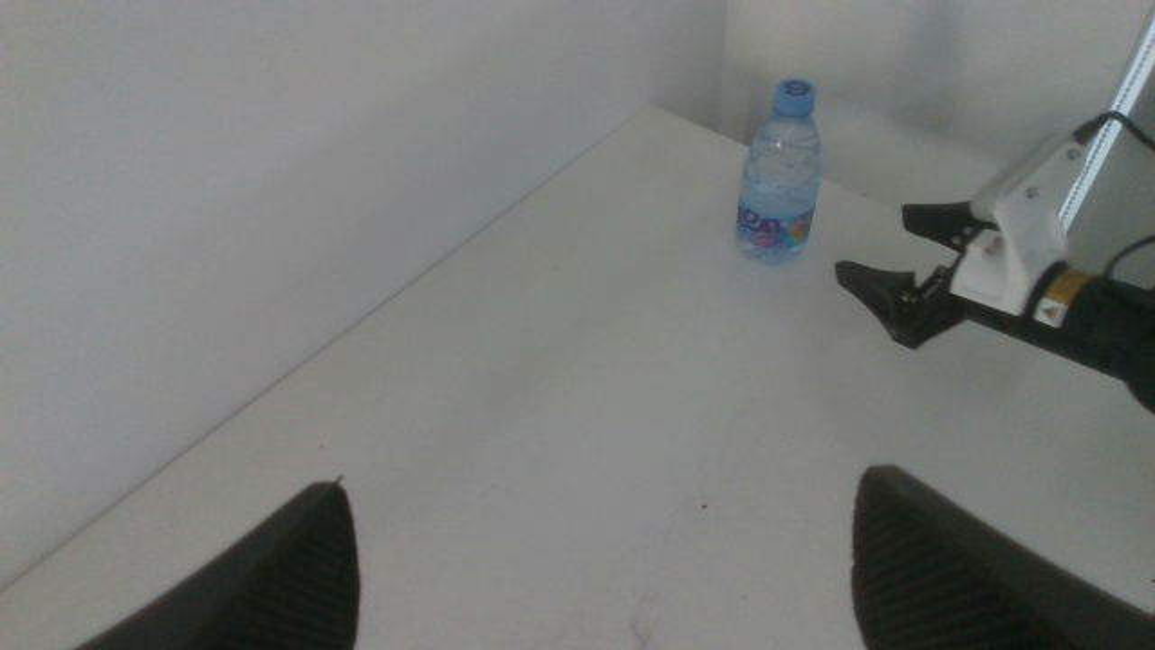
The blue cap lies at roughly 0.620 metres from the camera.
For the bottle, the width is 0.061 metres.
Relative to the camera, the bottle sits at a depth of 0.649 metres.
